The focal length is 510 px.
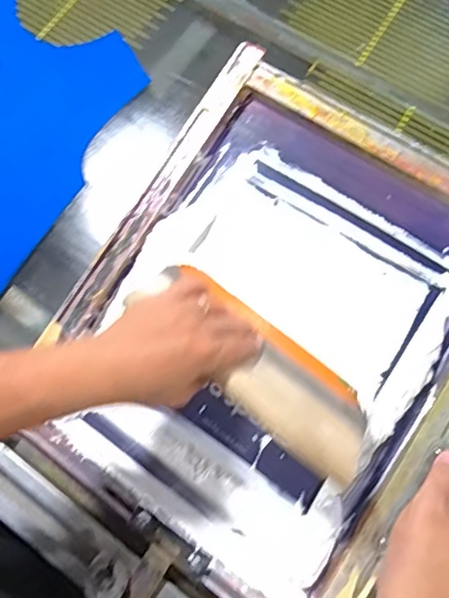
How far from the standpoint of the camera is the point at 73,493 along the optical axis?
566 mm

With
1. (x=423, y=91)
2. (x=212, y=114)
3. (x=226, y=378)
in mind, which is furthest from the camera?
(x=423, y=91)

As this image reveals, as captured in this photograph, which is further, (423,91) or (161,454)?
(423,91)

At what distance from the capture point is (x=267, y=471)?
0.556m

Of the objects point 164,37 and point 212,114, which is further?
point 164,37

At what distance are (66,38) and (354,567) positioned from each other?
720mm

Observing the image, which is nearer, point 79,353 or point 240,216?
point 79,353

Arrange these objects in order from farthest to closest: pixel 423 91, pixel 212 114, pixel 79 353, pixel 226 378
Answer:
pixel 423 91 > pixel 212 114 > pixel 226 378 > pixel 79 353

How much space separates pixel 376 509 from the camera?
0.523 m

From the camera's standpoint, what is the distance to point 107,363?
1.326 ft

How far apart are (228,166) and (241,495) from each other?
347mm

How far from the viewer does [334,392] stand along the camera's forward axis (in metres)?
0.519

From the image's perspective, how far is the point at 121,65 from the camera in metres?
0.674

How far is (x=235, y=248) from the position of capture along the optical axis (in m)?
0.570

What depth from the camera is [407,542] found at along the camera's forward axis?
1.420ft

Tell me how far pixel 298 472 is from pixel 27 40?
0.658m

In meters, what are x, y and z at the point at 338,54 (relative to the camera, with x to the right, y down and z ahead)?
(0.161, -0.345, 0.674)

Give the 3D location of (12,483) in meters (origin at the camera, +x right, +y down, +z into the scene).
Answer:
(-0.217, 0.183, 0.551)

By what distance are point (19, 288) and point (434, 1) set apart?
0.697 m

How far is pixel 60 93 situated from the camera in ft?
2.192

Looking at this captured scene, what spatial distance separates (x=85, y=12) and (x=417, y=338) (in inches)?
24.61

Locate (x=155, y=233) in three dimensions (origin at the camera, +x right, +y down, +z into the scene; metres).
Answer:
(-0.079, -0.075, 0.567)

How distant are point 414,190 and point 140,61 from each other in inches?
16.46
